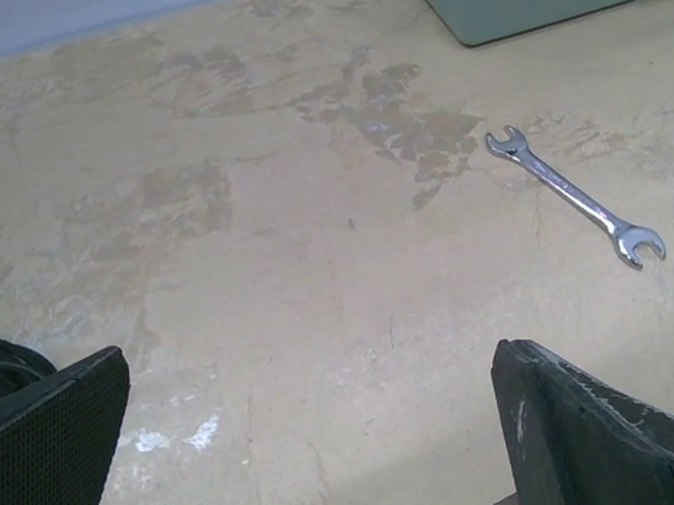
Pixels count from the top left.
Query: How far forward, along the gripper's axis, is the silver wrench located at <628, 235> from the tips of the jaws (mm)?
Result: around 245 millimeters
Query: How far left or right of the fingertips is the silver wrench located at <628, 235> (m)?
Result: 0.220 meters right
